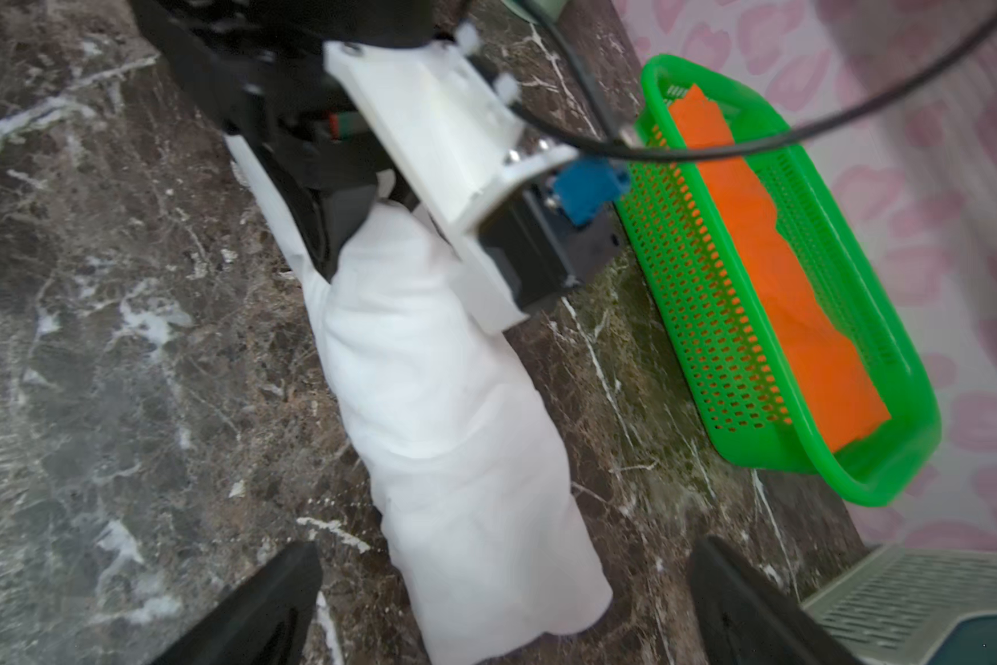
Could you work out how far sideways the hand needs to shift to line up with the orange cloth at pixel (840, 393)? Measure in cm.

26.9 centimetres to the right to line up with the orange cloth.

What's the sideways correction so the jaws line up with the fabric at pixel (452, 431)? Measure in cm.

Best guess: 2.2 centimetres to the left.

How far past the fingertips, in the pointing direction, is the fabric at pixel (452, 431)? Measure in cm.

The fabric at pixel (452, 431): 7.0 centimetres.

How far forward until the jaws are level with the orange cloth? Measure in cm.

19.6 centimetres along the approach axis.

